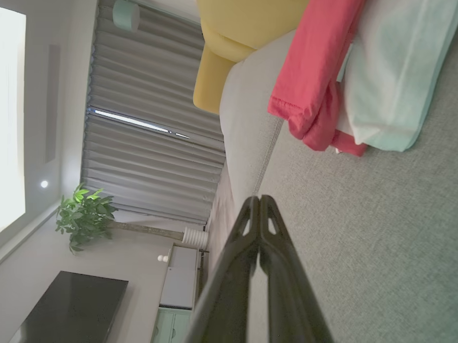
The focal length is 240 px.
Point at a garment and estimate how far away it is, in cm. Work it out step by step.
Pixel: (361, 70)
Edge pixels: (354, 41), (439, 73)
Span in the image = √((439 − 354)² + (73 − 41)²) = 91 px
Physical span ≈ 5.6 cm
Depth = focal length × physical span / span in the image = 240 × 5.6 / 91 = 14.8 cm
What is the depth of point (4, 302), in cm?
216.6
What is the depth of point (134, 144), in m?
3.61
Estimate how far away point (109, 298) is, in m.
2.47
